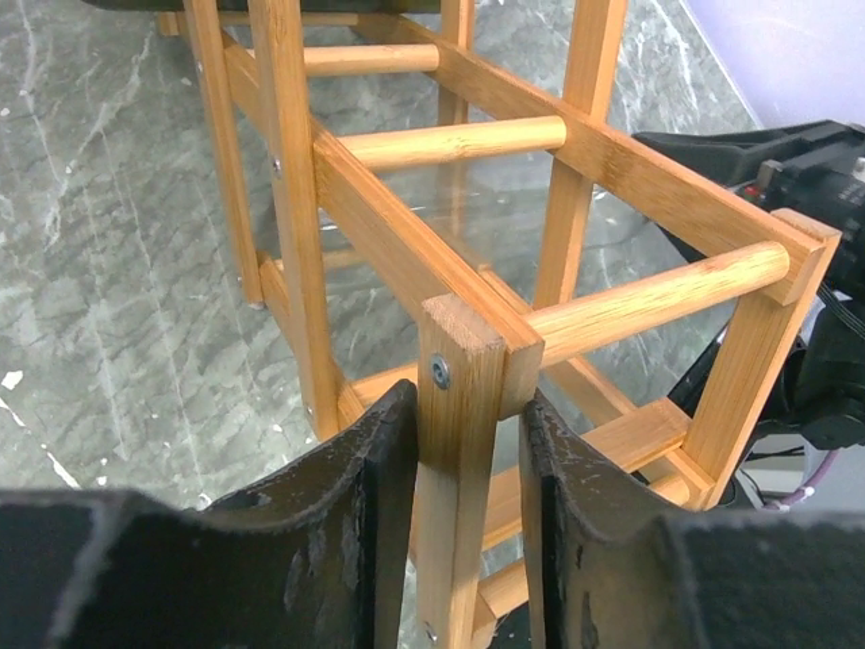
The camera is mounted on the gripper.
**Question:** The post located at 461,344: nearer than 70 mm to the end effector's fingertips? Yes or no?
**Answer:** yes

